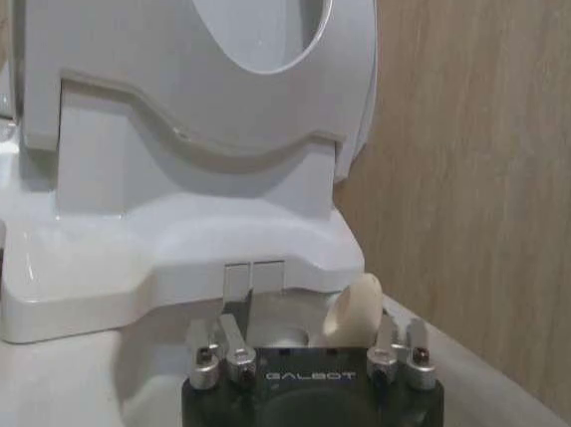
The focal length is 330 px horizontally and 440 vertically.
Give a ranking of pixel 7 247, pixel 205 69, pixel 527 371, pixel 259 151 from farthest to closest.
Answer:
pixel 527 371
pixel 259 151
pixel 205 69
pixel 7 247

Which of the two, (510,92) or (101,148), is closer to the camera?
(101,148)

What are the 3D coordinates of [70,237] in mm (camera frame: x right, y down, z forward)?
(-180, 15, 272)

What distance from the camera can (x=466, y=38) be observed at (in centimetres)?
58.9

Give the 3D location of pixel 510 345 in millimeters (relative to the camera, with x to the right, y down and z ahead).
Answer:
(362, 160, 512)

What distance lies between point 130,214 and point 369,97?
31.7 centimetres

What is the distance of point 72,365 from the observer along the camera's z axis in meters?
0.224

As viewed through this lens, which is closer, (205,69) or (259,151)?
(205,69)

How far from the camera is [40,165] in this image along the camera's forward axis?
0.918ft

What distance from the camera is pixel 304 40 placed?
0.415 meters

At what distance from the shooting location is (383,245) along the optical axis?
70.7 cm

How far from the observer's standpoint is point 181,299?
31.9 centimetres

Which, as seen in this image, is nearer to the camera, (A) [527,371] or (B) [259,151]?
(B) [259,151]

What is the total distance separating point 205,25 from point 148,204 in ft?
0.463

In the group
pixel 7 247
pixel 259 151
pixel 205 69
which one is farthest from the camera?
pixel 259 151

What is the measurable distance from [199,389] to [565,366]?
56.4cm

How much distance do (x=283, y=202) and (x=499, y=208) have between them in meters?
0.378

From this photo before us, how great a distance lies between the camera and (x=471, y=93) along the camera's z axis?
1.892ft

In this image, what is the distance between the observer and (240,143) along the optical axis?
0.366 m

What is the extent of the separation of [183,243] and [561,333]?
53.4 cm

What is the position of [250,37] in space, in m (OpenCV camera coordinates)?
(-0.043, -0.164, 0.399)

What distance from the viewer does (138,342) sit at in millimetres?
310

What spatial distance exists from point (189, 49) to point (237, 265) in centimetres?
17.0
